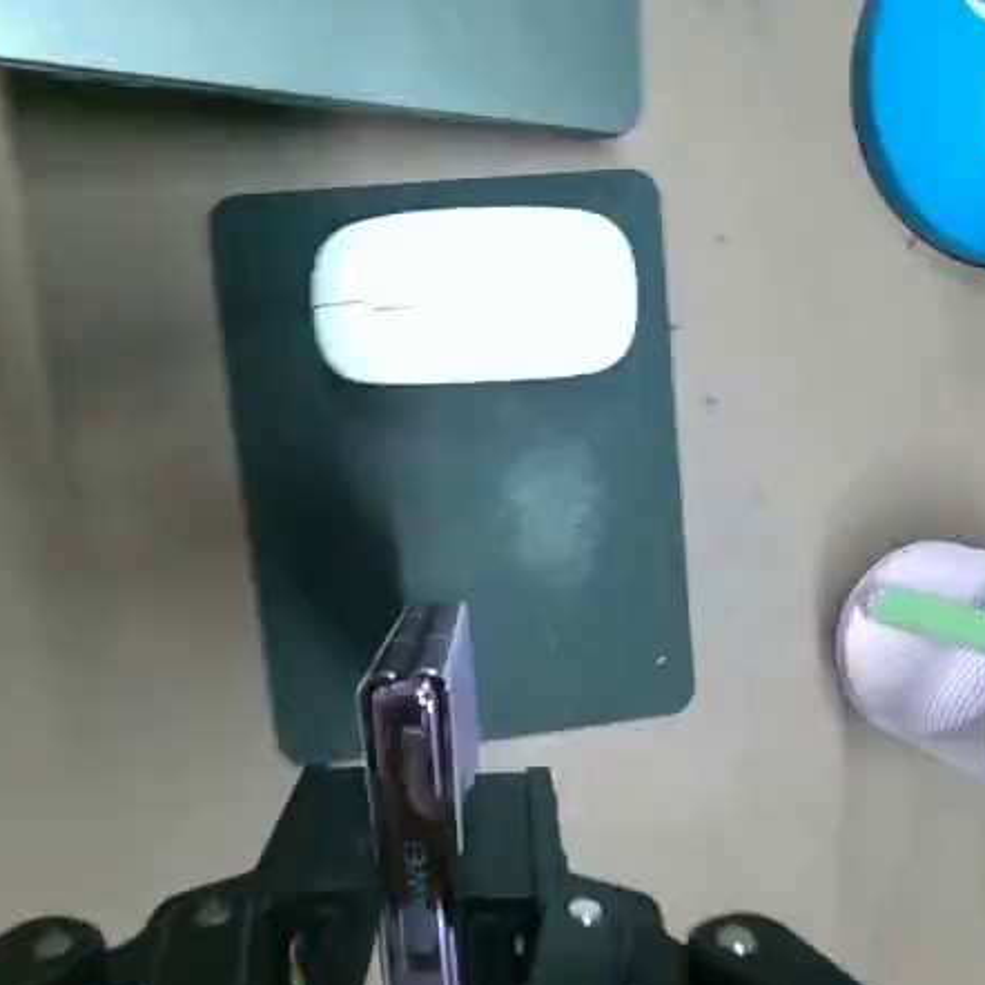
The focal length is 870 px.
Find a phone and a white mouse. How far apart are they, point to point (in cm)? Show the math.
Phone: at (424, 714), depth: about 12.0 cm
White mouse: at (471, 293), depth: about 28.9 cm
Gap across the image: about 10.8 cm
Depth gap = 28.9 - 12.0 = 16.9 cm
Straight-line distance = sqrt(gap across the image^2 + depth gap^2) = sqrt(10.8^2 + 16.9^2) = 20.1 cm
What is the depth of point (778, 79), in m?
0.319
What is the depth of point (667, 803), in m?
0.349
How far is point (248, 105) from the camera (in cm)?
29.6
